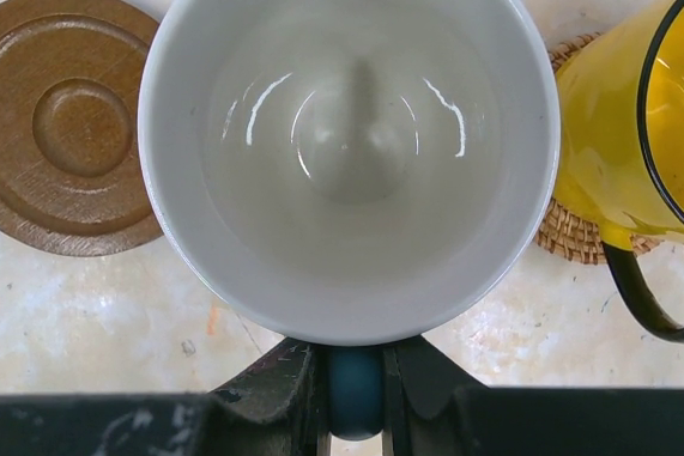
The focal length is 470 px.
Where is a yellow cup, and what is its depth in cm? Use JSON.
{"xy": [658, 96], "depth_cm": 21.0}
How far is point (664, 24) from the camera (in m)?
0.13
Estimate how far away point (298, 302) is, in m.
0.10
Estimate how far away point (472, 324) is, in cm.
22.8
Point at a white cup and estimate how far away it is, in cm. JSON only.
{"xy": [350, 108], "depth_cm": 13.8}
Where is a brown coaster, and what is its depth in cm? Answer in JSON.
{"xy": [70, 48], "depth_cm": 19.0}
